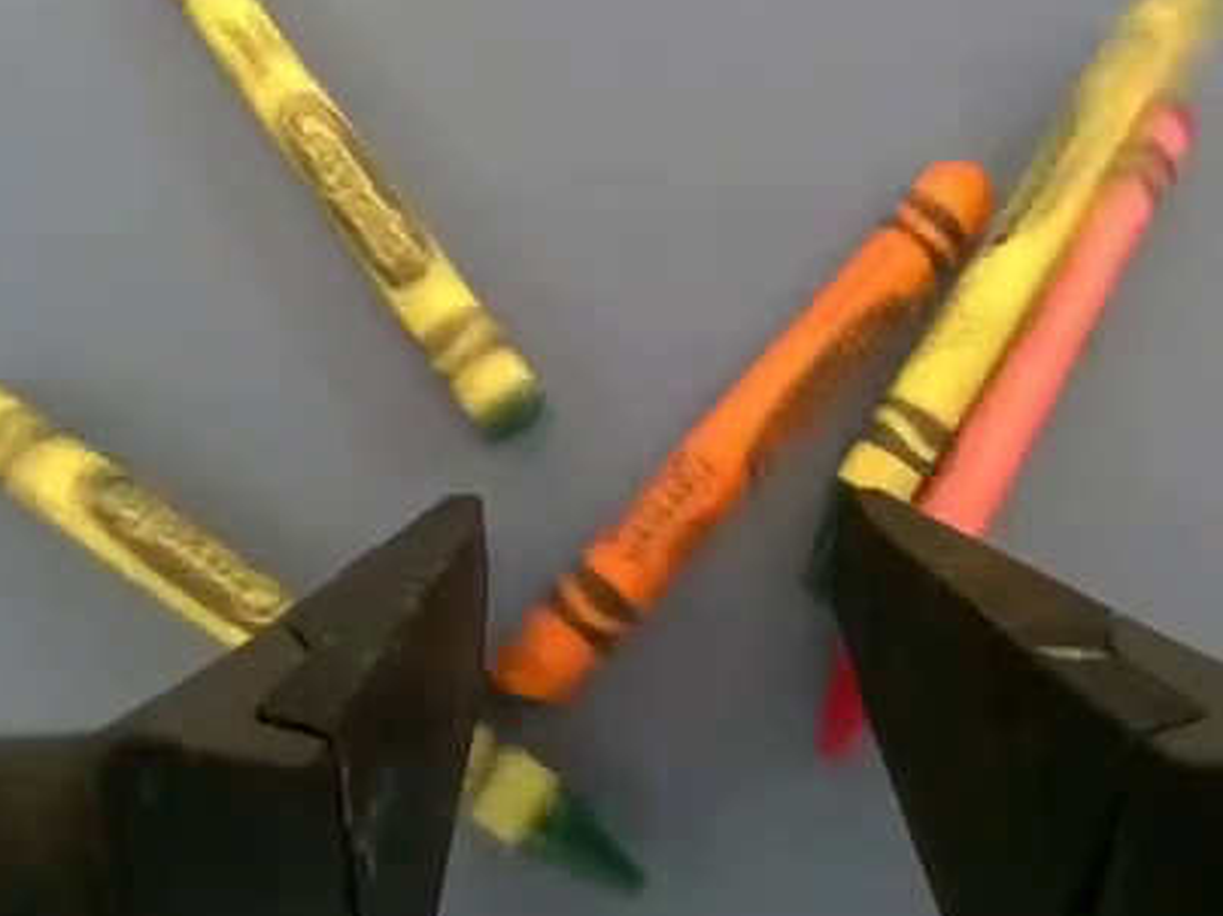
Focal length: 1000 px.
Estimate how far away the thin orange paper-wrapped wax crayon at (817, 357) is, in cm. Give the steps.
Real size ≈ 8.4 cm
Edges: (512, 696), (984, 174)
Apparent size = √((984 - 512)² + (696 - 174)²) = 704 px
Distance = focal length · real size / apparent size = 1000 · 8.4 / 704 = 11.9 cm
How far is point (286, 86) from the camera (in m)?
0.121
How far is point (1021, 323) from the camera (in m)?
0.118
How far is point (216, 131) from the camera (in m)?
0.127
